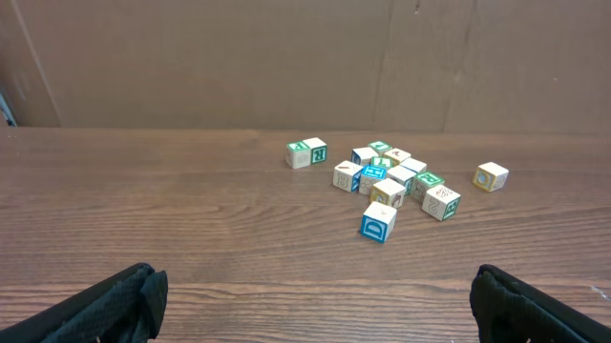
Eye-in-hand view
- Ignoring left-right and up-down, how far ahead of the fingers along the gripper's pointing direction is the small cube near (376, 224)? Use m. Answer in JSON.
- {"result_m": 0.211}
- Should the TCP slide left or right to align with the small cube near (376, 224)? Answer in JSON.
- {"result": "right"}
